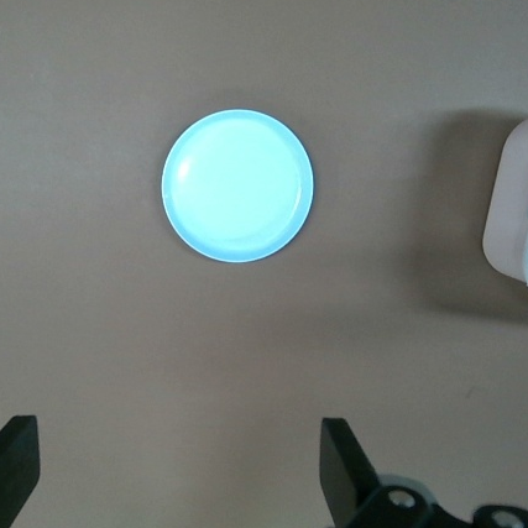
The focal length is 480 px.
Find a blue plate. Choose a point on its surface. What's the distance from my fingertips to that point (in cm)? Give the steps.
Where the fingertips would meet: pixel (179, 444), depth ≈ 16.4 cm
Blue plate: pixel (236, 178), depth ≈ 59.8 cm
Forward = object depth - fingertip depth = 59.8 - 16.4 = 43.4 cm
Right of the fingertips ≈ 4.5 cm
Down from the fingertips ≈ -16.8 cm
Straight-line distance = √(forward² + right² + down²) = √(43.4² + 4.5² + (-16.8)²) = 46.8 cm
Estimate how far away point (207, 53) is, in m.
0.58
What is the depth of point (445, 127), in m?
0.59
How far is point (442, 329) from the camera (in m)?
0.62
